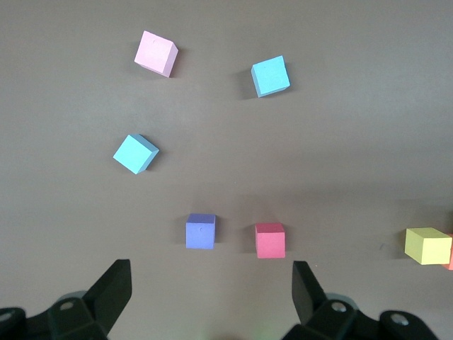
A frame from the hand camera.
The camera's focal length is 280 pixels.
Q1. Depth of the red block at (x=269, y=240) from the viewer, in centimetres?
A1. 59.4cm

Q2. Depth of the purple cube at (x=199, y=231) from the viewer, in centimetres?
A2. 59.6cm

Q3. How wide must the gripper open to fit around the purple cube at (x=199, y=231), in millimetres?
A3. 65mm

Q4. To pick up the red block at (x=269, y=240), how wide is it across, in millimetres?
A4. 64mm

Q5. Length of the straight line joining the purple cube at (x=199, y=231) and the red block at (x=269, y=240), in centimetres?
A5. 15.2cm

